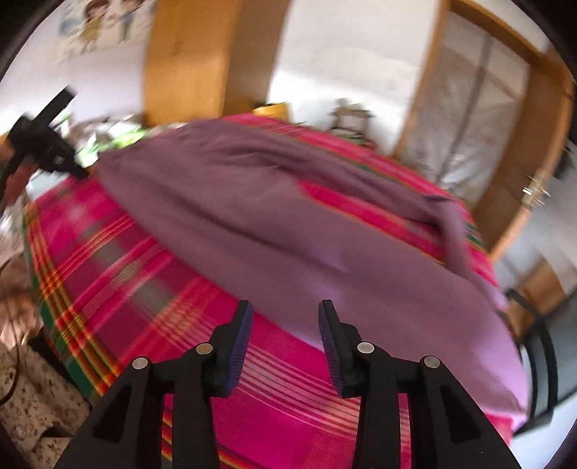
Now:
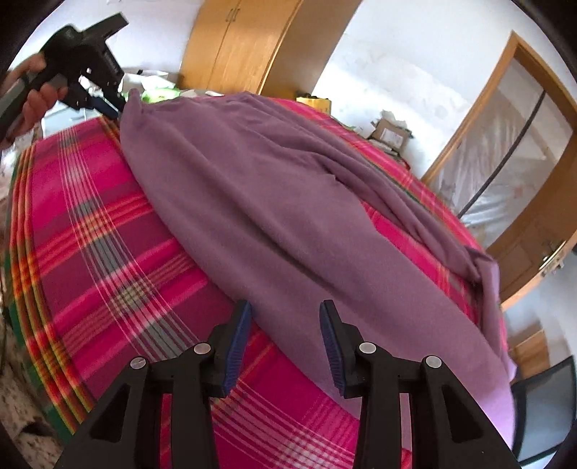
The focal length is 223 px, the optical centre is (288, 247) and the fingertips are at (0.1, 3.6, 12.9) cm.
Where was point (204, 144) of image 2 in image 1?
[166, 170]
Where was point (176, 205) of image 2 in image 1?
[150, 215]
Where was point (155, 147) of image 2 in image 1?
[130, 181]
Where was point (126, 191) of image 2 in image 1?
[114, 215]
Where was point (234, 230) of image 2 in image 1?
[199, 225]
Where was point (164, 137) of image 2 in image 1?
[134, 173]
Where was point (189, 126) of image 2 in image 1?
[152, 159]
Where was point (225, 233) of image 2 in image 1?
[194, 228]
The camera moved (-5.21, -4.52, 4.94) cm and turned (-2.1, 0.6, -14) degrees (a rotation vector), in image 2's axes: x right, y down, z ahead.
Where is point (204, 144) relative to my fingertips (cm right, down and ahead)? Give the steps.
Match in image 1: (166, 170)
Lens distortion: too large to triangulate
Depth ≈ 21.1 cm
Right of the camera ≈ -9.1 cm
Down from the camera ≈ -11.3 cm
Offset = (right, down, depth) - fingertips = (-9.1, -11.3, 21.1) - (0.1, 3.6, 12.9) = (-9.2, -14.9, 8.2) cm
Would the fingertips close on that exact spot? no
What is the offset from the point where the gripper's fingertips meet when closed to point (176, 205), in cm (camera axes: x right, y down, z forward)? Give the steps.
Match in image 1: (150, 215)
Lens distortion: too large to triangulate
Depth ≈ 15.2 cm
Right of the camera ≈ -8.5 cm
Down from the camera ≈ -3.3 cm
Offset = (right, down, depth) - fingertips = (-8.5, -3.3, 15.2) - (0.1, 3.6, 12.9) = (-8.6, -6.9, 2.3) cm
Would the fingertips close on that exact spot? no
